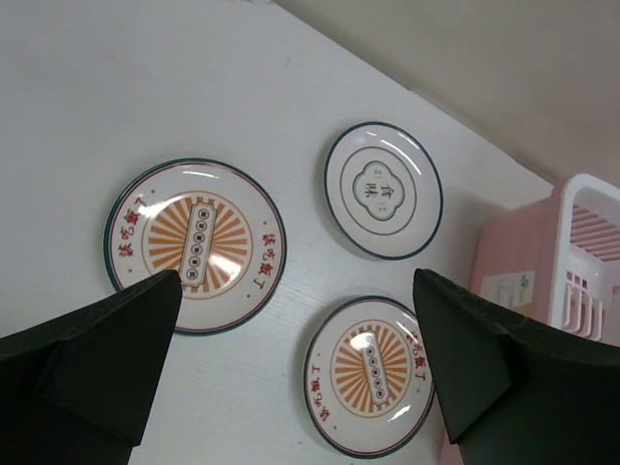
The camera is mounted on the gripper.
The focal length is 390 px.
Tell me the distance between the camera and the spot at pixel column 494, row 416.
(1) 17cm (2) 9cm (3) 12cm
(2)
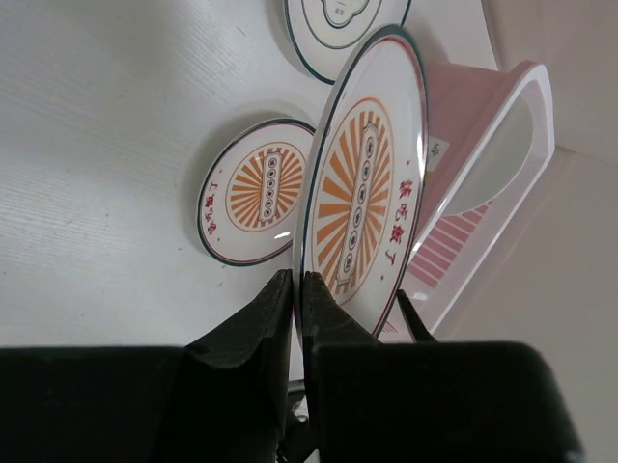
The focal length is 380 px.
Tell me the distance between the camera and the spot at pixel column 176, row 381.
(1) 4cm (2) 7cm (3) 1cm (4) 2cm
(1)
